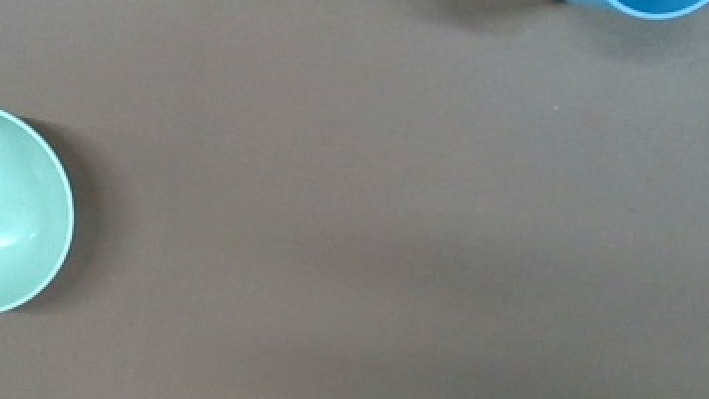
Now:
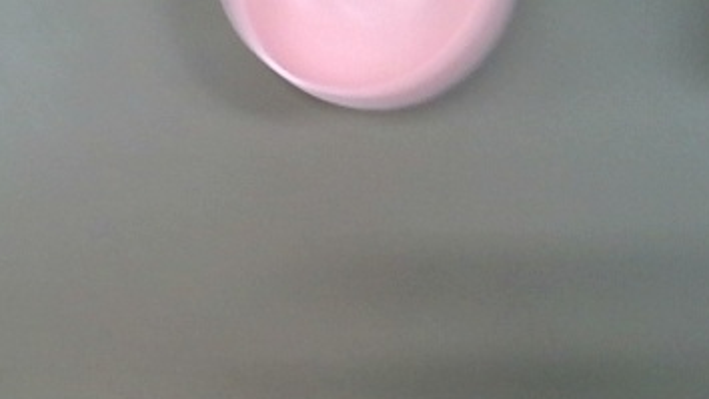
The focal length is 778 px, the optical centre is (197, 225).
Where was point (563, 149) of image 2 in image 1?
[280, 35]
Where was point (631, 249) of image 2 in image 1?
[322, 131]
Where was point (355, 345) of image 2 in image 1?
[83, 176]
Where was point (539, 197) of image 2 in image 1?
[254, 73]
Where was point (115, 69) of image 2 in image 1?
out of view
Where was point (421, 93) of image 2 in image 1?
out of view
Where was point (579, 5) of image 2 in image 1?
out of view
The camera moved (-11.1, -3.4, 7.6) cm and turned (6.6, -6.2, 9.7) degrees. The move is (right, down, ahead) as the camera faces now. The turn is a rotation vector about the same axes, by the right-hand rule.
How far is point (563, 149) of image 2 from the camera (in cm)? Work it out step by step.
Same point in image 1: (280, 35)
Lens distortion: small
With the camera's turn undone = (280, 35) rotated by (-6.6, 6.2, -9.7) degrees = (338, 107)
Parallax in x = 338 - 563 = -225 px
Pixels from centre = 338 - 197 = 141 px
Depth = (focal length · move right - pixels from centre · move ahead) / parallax = (778 · (-11.1) - 141 · 7.6) / (-225) = (-8635.8 - 1071.6) / (-225) = -9707.4 / (-225) = 43.1 cm
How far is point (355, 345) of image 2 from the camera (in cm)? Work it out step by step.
Same point in image 1: (83, 176)
Lens distortion: small
With the camera's turn undone = (83, 176) rotated by (-6.6, 6.2, -9.7) degrees = (169, 278)
Parallax in x = 169 - 355 = -186 px
Pixels from centre = 169 - 197 = -28 px
Depth = (focal length · move right - pixels from centre · move ahead) / parallax = (778 · (-11.1) - (-28) · 7.6) / (-186) = (-8635.8 - (-212.8)) / (-186) = -8423 / (-186) = 45.3 cm
